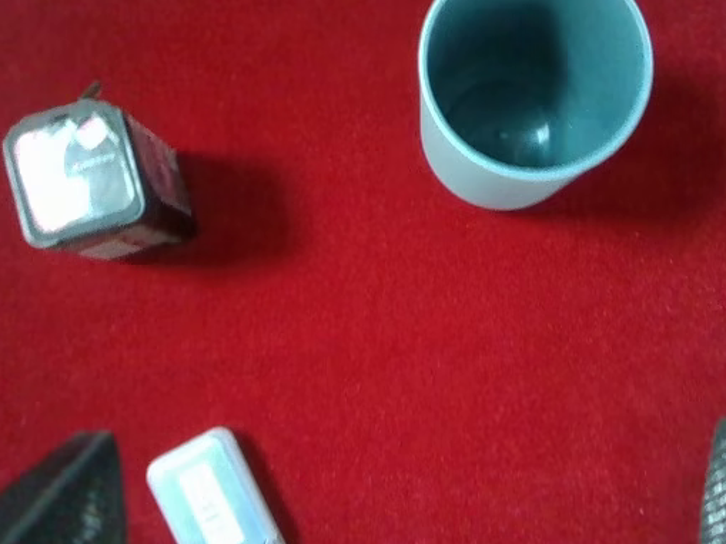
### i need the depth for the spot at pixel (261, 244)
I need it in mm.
370

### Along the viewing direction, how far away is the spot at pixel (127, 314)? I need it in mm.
370

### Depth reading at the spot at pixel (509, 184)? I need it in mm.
277

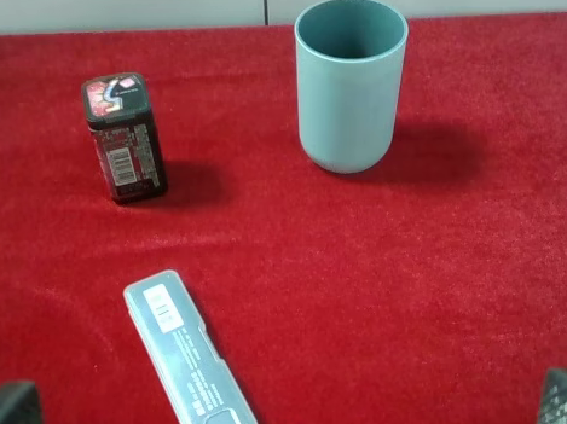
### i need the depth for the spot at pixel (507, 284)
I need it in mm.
460

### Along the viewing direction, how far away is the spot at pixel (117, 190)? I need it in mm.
502

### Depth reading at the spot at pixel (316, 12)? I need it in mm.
493

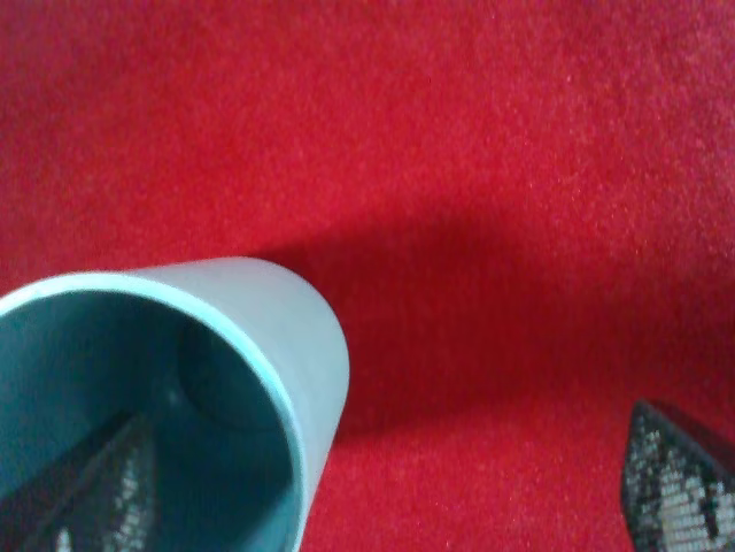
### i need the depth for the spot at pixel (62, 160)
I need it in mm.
228

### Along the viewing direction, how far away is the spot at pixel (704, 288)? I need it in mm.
213

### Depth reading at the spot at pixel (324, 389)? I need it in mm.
162

